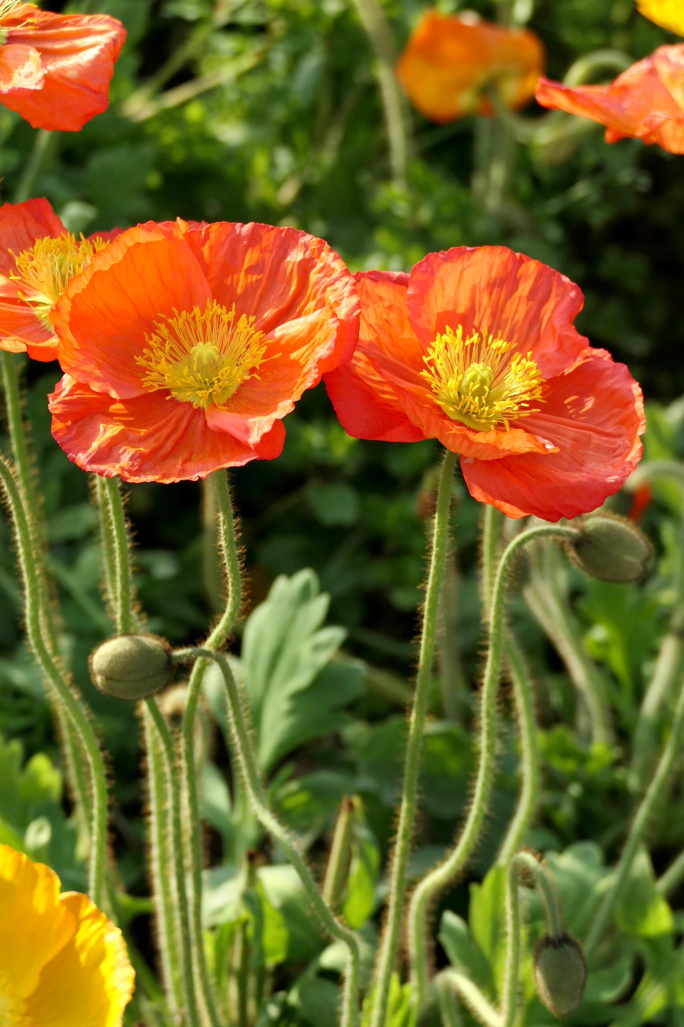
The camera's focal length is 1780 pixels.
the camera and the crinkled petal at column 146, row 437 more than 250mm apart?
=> Yes
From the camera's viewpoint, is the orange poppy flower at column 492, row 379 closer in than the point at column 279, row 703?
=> Yes
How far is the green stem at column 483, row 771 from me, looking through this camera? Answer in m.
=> 0.442
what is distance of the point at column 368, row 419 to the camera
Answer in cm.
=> 40.7
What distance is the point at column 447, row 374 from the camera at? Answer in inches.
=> 16.9
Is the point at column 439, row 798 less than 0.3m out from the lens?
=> No
